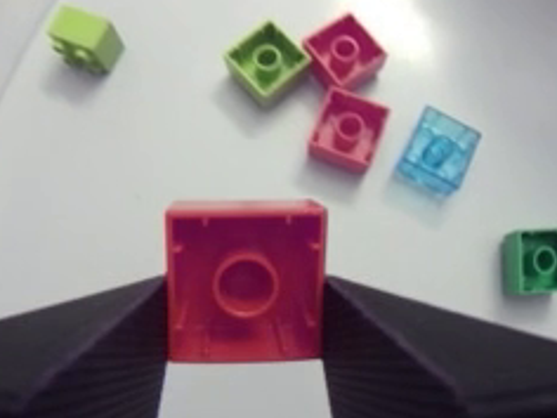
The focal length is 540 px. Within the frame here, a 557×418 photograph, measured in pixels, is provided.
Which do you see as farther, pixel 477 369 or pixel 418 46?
pixel 418 46

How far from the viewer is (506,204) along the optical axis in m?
0.266

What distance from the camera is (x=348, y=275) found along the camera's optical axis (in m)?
0.261

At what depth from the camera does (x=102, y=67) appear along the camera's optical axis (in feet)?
0.894

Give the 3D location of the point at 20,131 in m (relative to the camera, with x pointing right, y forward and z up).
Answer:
(-0.146, 0.275, 0.042)

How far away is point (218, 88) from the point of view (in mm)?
278

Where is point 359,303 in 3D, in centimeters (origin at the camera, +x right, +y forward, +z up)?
(1.3, 8.2, -1.5)

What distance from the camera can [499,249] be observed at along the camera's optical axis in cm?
26.2

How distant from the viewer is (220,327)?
10.3 centimetres

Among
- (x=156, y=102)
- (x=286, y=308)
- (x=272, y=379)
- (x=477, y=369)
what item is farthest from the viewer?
(x=156, y=102)

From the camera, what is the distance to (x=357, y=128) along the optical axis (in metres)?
0.256

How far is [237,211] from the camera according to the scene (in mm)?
99

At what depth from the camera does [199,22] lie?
0.937 feet

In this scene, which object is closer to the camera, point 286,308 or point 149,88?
point 286,308

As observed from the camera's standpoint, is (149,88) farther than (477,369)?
Yes

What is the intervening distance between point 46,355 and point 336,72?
23.3 cm

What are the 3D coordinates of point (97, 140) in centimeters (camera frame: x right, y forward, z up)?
(-9.7, 27.4, 3.6)

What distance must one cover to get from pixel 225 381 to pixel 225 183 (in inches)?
3.91

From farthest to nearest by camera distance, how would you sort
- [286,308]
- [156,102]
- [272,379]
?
[156,102] > [272,379] > [286,308]

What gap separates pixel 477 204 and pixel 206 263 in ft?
0.667

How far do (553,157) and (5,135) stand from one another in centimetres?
30.9

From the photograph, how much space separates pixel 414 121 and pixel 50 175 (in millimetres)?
197
